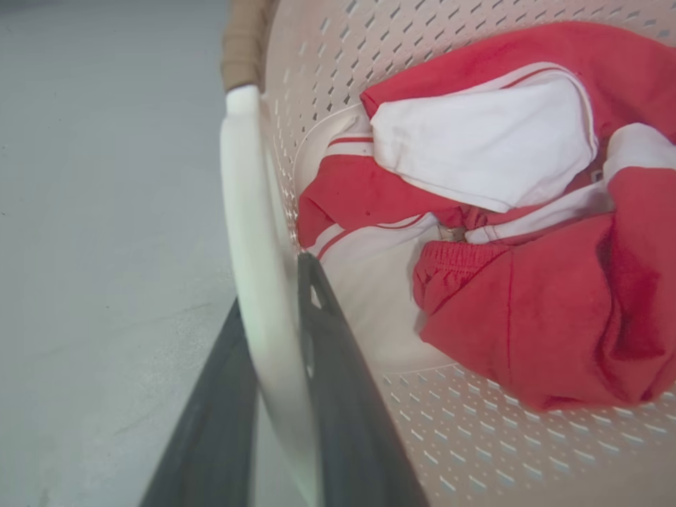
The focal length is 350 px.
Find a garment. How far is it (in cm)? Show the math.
Pixel: (491, 145)
Opposite edges: (392, 172), (591, 119)
Span in the image = sqrt((591 - 392)^2 + (172 - 119)^2) = 206 px
Physical span ≈ 13.4 cm
Depth = focal length * physical span / span in the image = 350 * 13.4 / 206 = 22.8 cm
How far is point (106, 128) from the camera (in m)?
0.300
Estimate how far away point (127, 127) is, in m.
0.299
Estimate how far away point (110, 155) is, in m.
0.297
